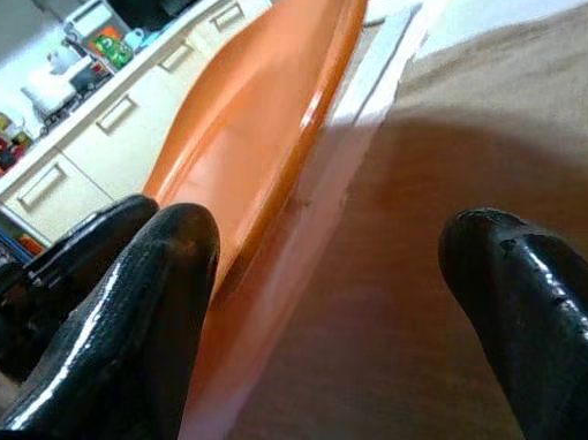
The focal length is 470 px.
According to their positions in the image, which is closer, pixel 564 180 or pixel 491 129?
pixel 564 180

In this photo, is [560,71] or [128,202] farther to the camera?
[128,202]

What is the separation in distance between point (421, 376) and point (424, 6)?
11.63 inches

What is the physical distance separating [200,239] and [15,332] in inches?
6.23

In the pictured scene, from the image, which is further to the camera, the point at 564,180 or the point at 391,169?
the point at 391,169

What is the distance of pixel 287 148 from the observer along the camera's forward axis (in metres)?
0.128

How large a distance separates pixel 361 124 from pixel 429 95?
3.9cm

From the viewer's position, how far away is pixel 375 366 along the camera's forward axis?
127 mm

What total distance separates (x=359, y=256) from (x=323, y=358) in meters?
0.040

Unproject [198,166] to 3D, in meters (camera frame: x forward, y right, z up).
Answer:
(0.258, -0.052, 0.030)

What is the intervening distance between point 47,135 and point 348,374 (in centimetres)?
175.2

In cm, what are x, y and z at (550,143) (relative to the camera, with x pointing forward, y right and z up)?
(14.7, 8.2, 2.5)

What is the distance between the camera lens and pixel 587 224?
119 millimetres

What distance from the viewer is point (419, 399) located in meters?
0.112

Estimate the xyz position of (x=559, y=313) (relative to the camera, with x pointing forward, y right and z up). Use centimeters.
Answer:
(6.5, 3.7, -1.3)

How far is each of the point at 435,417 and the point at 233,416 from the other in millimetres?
66

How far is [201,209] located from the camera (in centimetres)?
9.6

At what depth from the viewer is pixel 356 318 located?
5.65 inches

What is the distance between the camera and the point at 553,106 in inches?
6.27

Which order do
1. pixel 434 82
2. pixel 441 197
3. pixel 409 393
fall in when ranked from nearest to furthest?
pixel 409 393 < pixel 441 197 < pixel 434 82

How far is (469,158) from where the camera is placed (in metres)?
0.167

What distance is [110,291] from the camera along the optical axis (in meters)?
0.068

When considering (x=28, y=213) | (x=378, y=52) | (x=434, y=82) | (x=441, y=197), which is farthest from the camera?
(x=28, y=213)
